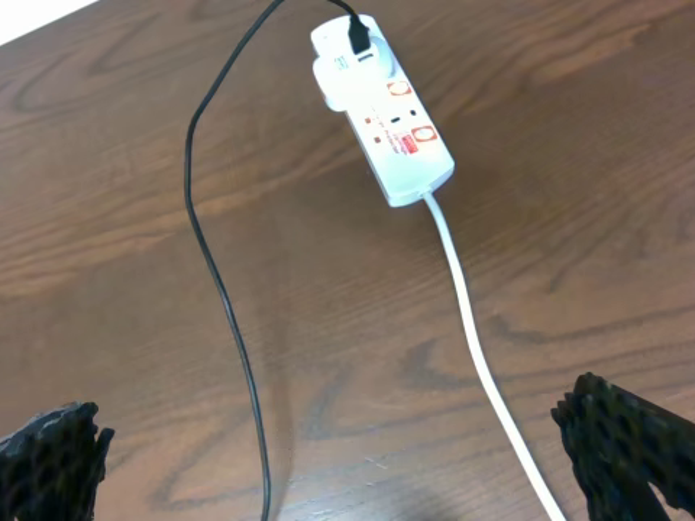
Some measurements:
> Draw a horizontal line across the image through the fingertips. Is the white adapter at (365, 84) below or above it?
above
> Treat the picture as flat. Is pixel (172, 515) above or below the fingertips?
below
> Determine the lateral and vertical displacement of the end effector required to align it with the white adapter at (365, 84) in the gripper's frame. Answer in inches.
1.7 to the right; 1.5 up
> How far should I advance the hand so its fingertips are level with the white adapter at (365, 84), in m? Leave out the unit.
0.368
